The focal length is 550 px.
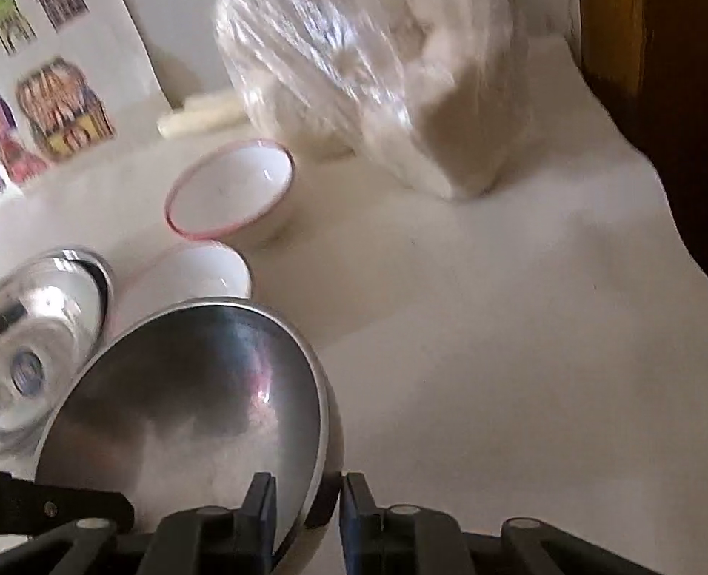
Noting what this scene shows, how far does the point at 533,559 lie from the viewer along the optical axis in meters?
0.073

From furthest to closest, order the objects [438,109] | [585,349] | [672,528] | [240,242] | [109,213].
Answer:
[109,213] > [240,242] > [438,109] > [585,349] > [672,528]

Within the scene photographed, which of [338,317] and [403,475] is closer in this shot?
[403,475]

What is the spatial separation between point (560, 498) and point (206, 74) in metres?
0.431

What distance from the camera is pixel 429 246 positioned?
0.329 metres

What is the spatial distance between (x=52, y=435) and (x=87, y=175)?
0.389 metres

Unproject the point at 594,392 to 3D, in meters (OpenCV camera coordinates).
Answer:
(0.120, 0.049, 0.249)

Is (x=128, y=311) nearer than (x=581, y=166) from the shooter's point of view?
Yes

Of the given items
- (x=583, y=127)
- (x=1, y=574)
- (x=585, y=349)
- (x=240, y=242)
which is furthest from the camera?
(x=583, y=127)

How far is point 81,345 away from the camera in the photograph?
33.1cm

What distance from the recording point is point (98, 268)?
13.61 inches

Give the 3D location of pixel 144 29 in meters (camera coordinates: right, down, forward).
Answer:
(-0.173, -0.228, 0.408)

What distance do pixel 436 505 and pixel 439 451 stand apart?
0.027m

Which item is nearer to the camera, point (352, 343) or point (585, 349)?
point (585, 349)

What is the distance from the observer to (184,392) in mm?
186

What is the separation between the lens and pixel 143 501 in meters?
0.172

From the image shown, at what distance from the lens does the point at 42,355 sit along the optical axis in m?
0.339

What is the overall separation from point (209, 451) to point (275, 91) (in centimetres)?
26.9

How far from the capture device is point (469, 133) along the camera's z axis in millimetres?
309

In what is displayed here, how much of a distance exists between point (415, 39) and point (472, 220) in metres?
0.116

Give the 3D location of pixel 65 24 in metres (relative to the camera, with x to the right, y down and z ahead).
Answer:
(-0.240, -0.237, 0.386)

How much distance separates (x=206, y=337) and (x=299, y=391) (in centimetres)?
4.2

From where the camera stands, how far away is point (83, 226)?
438 mm
